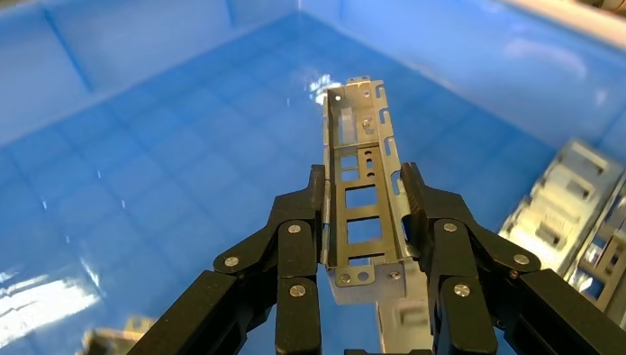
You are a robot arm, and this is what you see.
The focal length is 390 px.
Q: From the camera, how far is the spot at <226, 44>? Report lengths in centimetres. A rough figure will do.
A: About 33 centimetres from the camera.
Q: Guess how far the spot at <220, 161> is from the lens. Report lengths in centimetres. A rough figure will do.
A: Its depth is about 25 centimetres.
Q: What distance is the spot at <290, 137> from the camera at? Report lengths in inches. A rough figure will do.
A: It's roughly 10 inches from the lens.
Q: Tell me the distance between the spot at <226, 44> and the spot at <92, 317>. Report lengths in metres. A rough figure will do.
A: My estimate is 0.23 metres.
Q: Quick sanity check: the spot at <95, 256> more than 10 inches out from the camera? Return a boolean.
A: False
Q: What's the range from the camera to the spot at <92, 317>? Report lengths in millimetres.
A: About 194 millimetres from the camera.
